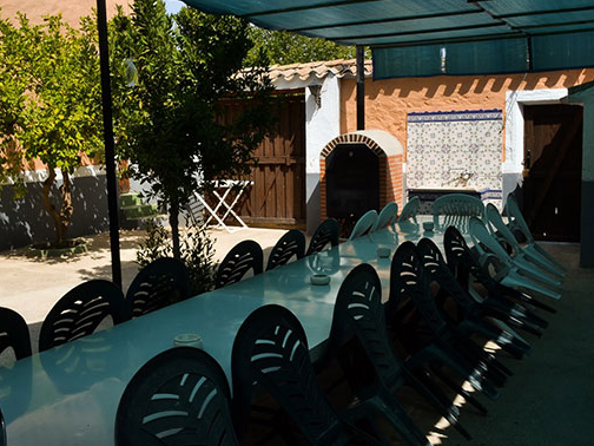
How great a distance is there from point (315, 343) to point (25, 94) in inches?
347

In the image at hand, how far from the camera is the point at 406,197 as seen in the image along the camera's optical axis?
439 inches

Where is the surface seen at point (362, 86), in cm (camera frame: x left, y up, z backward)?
(-94, 196, -952)

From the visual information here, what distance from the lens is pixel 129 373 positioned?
111 inches

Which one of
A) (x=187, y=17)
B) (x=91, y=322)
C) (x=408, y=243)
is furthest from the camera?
(x=187, y=17)

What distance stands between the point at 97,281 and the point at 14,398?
1.04 meters

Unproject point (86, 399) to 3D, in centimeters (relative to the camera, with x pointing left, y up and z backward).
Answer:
(82, -68, -255)

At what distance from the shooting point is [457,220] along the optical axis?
788cm

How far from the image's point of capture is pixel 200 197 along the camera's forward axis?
41.7ft

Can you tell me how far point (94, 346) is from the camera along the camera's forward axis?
10.4 feet

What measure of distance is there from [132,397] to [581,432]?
10.4 ft

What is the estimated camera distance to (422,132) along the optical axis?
10.9 meters

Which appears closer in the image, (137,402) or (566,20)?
(137,402)

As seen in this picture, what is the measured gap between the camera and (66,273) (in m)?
8.96

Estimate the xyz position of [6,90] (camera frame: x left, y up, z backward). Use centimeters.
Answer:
(410, 187, -905)

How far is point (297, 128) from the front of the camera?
12.4 meters

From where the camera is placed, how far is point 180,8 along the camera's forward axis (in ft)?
21.1

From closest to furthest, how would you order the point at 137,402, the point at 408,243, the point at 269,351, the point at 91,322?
the point at 137,402 < the point at 269,351 < the point at 91,322 < the point at 408,243

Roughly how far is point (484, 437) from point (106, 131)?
3558mm

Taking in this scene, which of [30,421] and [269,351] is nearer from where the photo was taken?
[30,421]

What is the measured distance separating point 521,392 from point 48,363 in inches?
130

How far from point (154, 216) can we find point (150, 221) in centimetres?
680

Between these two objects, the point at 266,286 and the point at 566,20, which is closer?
the point at 266,286
